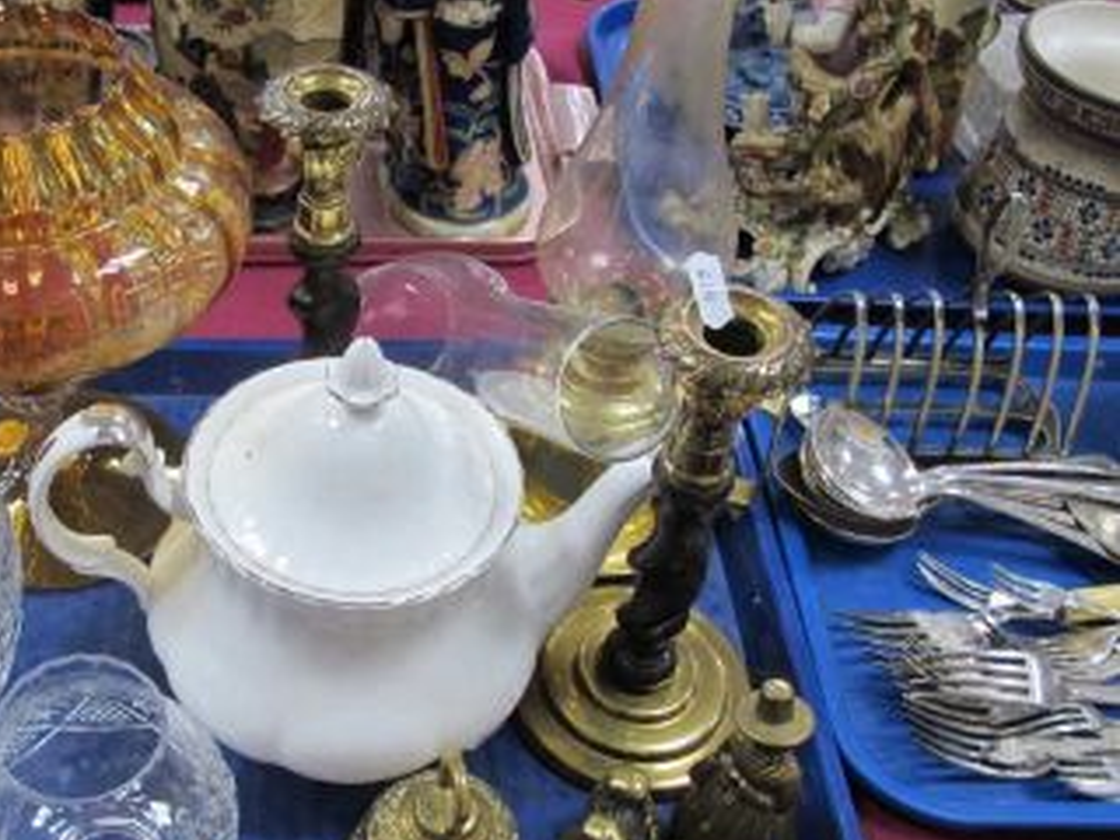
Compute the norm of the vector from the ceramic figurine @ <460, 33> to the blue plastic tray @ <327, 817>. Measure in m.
0.412 metres
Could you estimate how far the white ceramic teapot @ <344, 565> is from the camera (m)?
0.882 metres
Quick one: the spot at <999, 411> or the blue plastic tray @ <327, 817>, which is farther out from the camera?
the spot at <999, 411>
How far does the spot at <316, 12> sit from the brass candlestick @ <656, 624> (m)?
0.370 metres
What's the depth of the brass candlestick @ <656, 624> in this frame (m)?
0.944 metres
